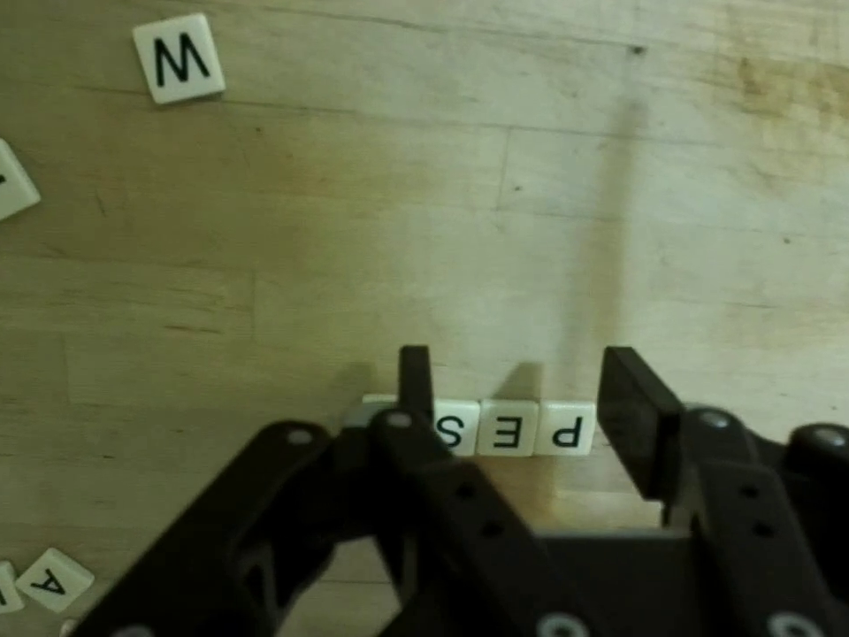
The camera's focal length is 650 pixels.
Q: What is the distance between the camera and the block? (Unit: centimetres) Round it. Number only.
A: 22
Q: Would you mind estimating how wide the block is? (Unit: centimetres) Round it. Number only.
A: 2
